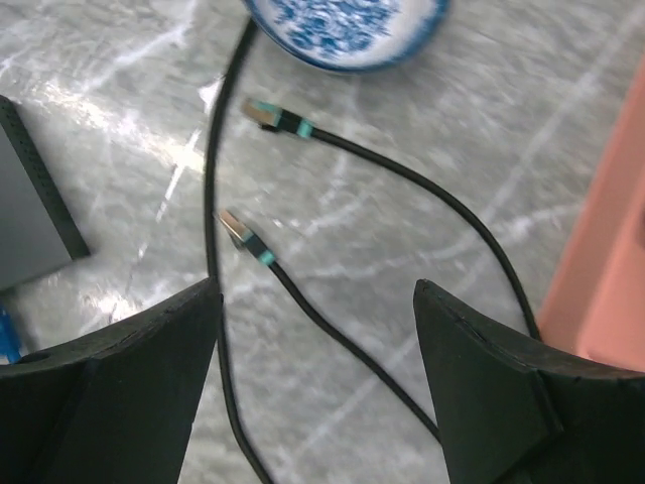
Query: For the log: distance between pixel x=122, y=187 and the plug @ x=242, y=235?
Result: 7.7 centimetres.
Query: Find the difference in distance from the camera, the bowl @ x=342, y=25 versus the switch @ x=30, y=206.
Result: 3.8 centimetres.
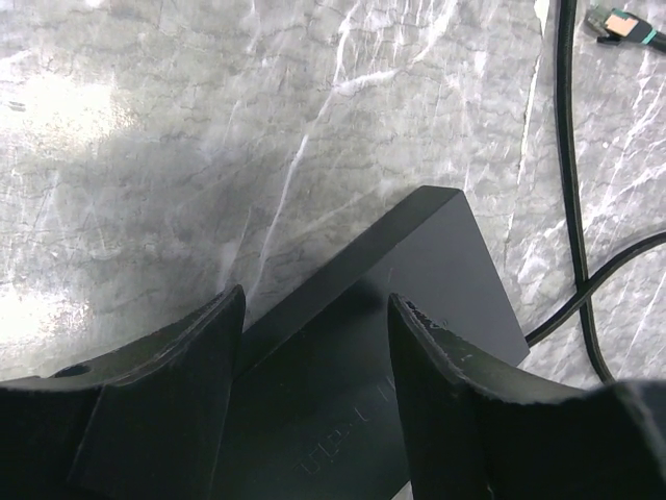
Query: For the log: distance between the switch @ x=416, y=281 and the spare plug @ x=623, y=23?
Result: 18.1 centimetres.
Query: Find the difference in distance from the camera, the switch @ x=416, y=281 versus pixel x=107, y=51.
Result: 3.2 centimetres.
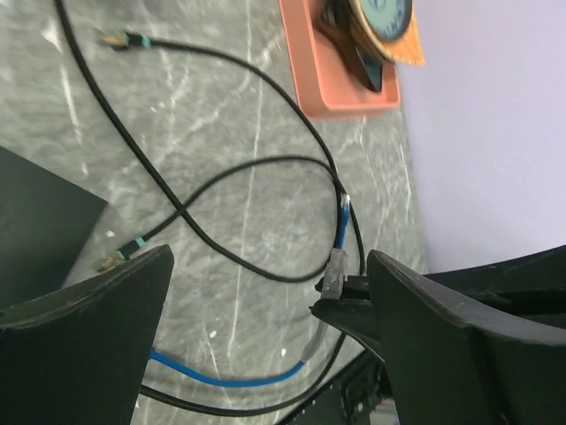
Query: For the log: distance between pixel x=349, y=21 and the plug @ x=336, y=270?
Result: 39.9 centimetres.
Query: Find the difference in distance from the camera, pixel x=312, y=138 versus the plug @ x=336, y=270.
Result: 31.5 centimetres.
